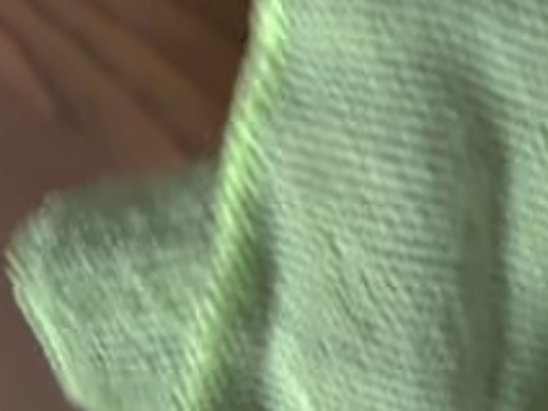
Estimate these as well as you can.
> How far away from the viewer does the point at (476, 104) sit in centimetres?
approx. 13.8 centimeters
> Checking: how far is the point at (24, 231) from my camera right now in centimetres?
approx. 25.4 centimeters
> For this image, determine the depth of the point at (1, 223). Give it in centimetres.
approx. 26.1 centimeters
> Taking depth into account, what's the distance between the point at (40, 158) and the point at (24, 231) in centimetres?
approx. 2.3 centimeters
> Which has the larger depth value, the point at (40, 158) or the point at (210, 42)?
the point at (40, 158)
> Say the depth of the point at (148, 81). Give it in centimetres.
approx. 22.0 centimeters
